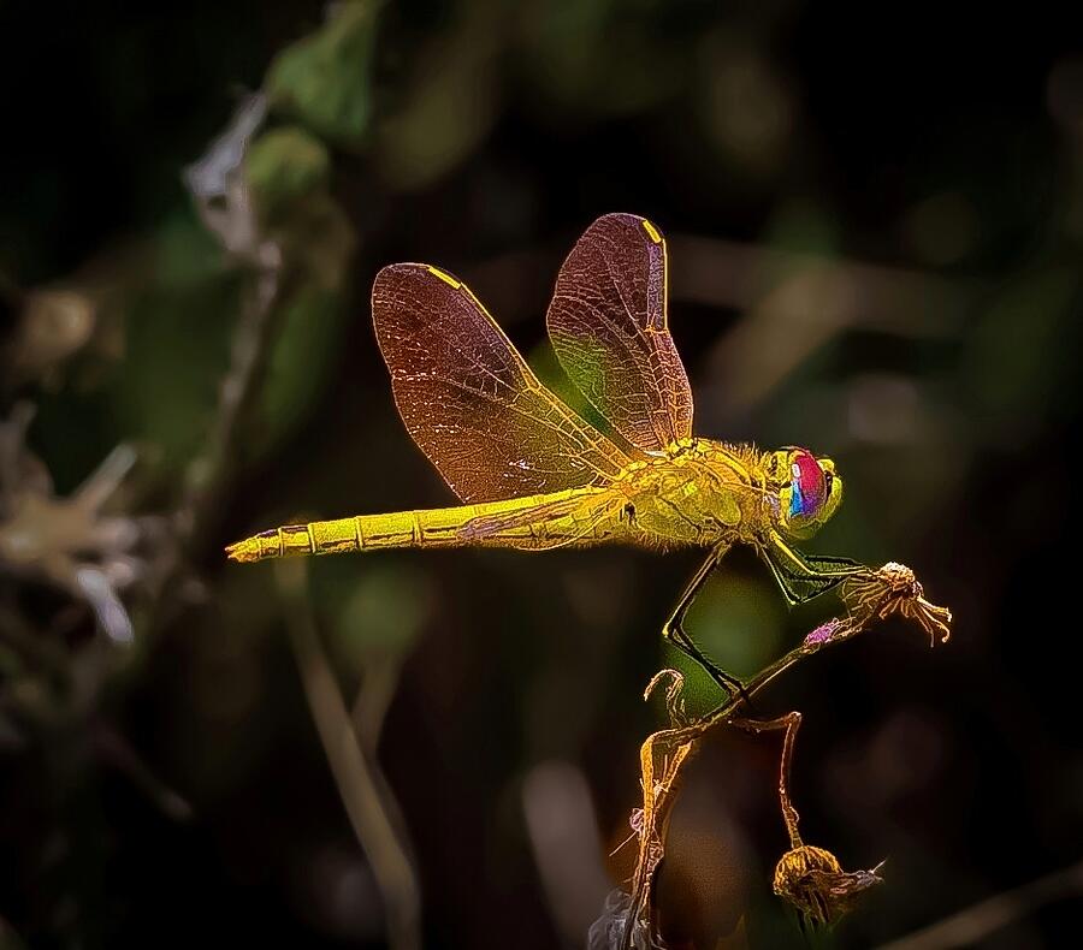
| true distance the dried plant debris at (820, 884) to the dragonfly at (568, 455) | 1.3 inches |
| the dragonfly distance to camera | 5.9 inches |
